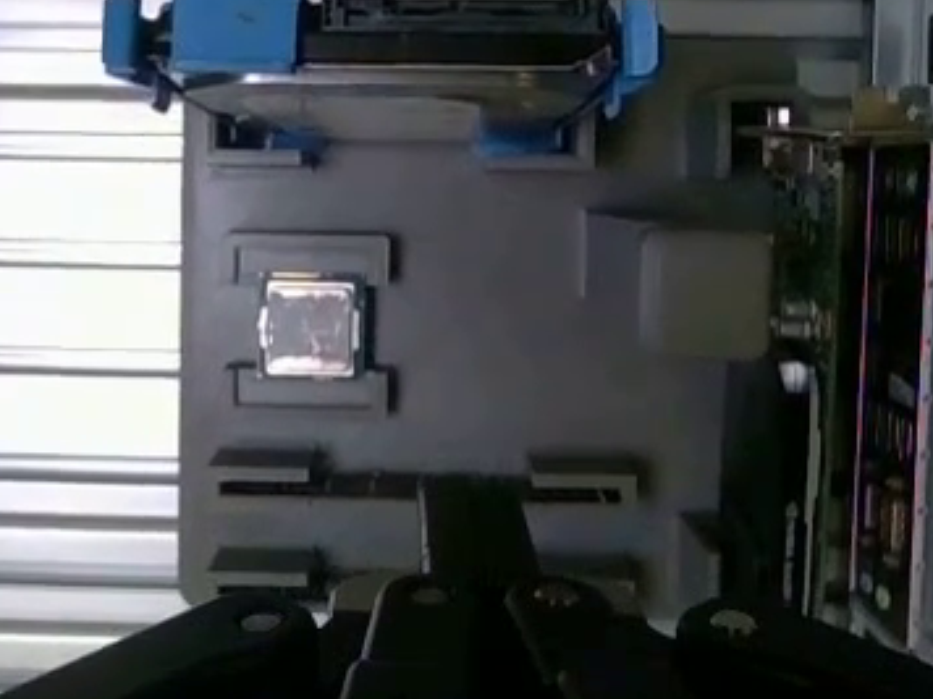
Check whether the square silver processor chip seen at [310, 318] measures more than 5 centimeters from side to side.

no

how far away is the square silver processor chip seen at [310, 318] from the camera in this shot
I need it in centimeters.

35.5

